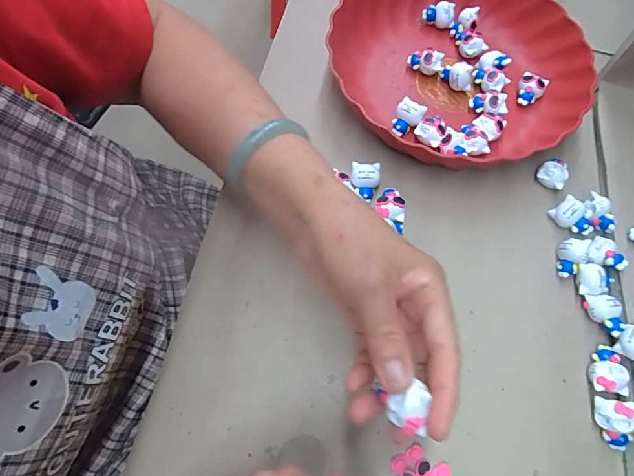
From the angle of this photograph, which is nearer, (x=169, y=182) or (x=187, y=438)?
(x=187, y=438)

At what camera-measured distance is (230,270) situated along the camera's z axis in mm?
338

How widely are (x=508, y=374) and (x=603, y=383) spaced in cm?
6.5

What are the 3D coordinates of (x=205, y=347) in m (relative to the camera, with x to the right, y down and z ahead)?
(-0.082, 0.081, 0.314)

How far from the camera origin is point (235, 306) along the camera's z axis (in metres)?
0.324

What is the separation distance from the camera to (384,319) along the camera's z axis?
0.689 ft

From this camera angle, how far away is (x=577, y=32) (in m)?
0.380

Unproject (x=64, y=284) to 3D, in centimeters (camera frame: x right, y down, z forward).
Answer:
(-13.4, 2.5, 23.3)

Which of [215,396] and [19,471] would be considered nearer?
[19,471]

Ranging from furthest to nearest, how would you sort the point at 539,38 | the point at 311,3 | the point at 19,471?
1. the point at 311,3
2. the point at 539,38
3. the point at 19,471

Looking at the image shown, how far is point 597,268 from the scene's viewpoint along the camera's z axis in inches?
12.20

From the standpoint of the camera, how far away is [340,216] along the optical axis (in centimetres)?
22.8

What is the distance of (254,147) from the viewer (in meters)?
0.269

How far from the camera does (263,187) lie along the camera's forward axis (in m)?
0.270

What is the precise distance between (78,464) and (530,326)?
1.140 ft

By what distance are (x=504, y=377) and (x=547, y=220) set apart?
0.481 ft

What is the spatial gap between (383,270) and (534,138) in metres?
0.257

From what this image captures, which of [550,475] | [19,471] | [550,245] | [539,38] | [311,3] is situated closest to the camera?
[19,471]

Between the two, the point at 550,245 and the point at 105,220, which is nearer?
the point at 105,220

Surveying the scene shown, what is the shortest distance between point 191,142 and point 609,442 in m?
0.374

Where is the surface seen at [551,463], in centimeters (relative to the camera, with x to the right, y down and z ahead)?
(16.5, 15.8, 27.5)

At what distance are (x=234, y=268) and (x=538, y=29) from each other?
39.2 cm

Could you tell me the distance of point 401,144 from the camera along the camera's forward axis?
333 mm
